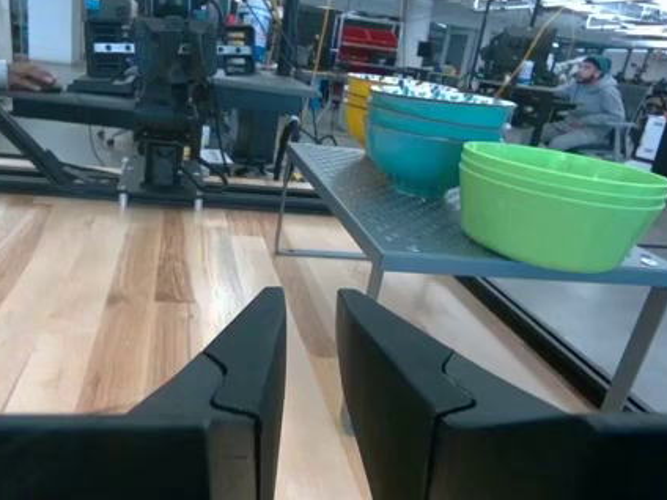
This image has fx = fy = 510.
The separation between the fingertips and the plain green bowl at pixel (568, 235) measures 24.8 cm.
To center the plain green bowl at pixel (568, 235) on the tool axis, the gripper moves 16.6 cm right and 5.4 cm down.
